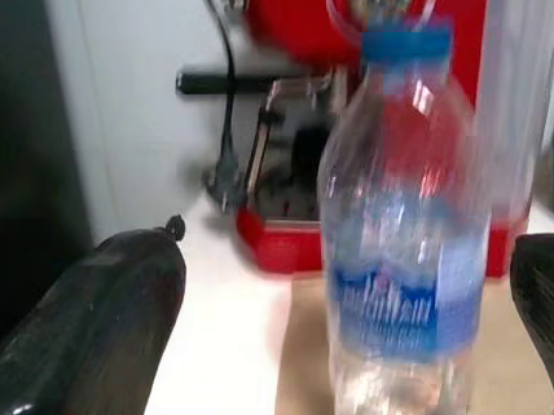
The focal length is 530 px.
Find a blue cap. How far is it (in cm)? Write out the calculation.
Pixel: (391, 43)
Edges: (363, 43), (451, 43)
Apparent size = 451 - 363 = 88 px
Actual size ≈ 2.7 cm
Depth = focal length * actual size / apparent size = 530 * 2.7 / 88 = 16.3 cm
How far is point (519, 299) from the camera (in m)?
0.10
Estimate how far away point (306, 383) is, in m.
0.32
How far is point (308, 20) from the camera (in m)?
0.36
